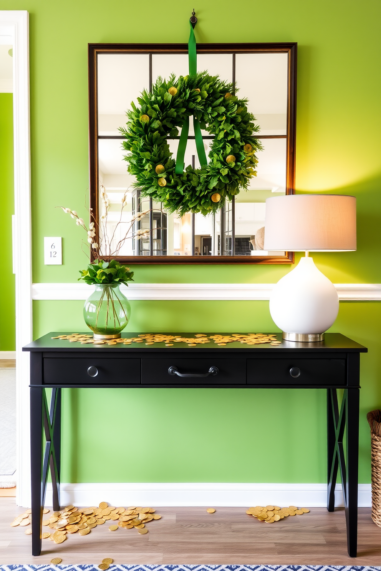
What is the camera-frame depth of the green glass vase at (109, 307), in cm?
178.6
